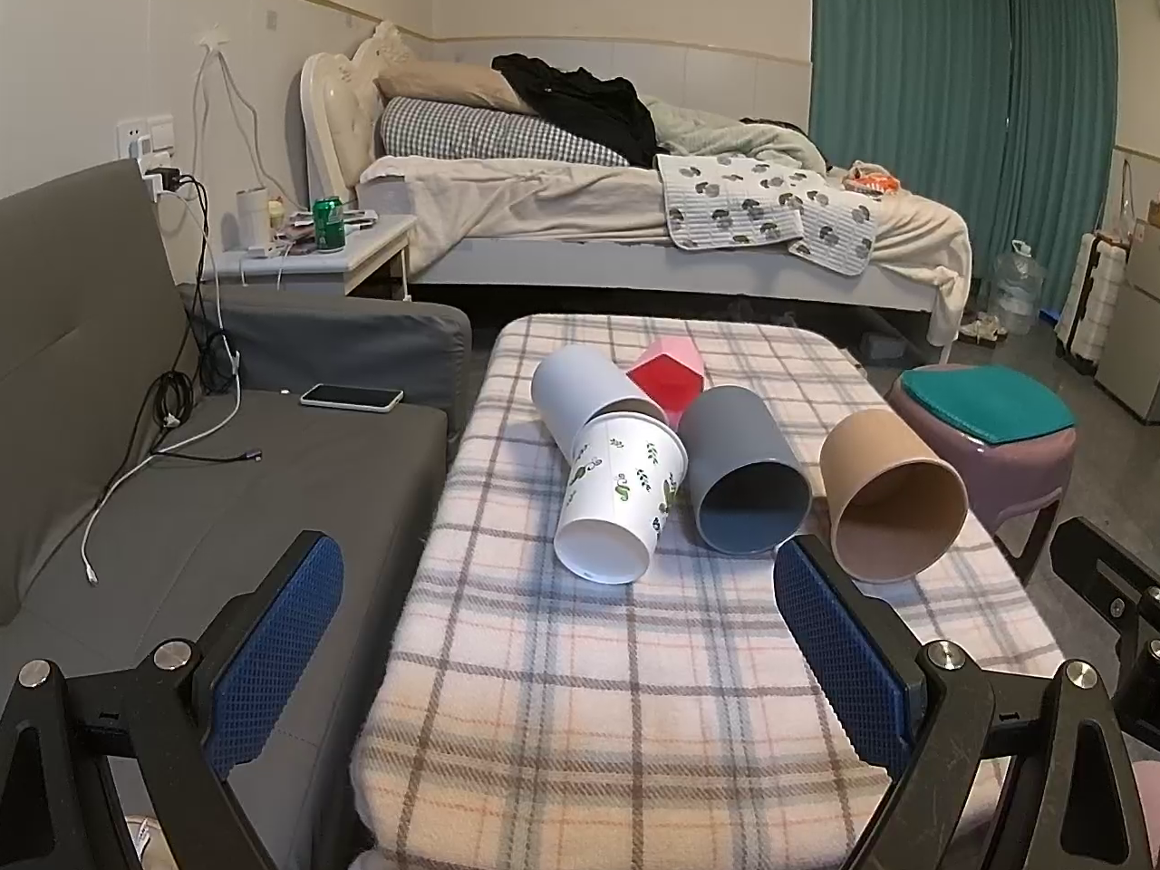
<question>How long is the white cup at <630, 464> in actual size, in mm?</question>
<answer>Approximately 100 millimetres.</answer>
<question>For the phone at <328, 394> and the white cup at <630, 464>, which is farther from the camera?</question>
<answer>The phone.</answer>
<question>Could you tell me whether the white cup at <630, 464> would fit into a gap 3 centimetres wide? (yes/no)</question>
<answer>No.</answer>
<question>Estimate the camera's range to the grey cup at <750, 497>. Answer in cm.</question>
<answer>Approximately 35.1 centimetres.</answer>
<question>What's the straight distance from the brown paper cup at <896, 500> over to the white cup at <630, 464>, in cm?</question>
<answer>Approximately 19.9 centimetres.</answer>
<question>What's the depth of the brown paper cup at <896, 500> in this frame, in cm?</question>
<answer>Approximately 32.5 centimetres.</answer>
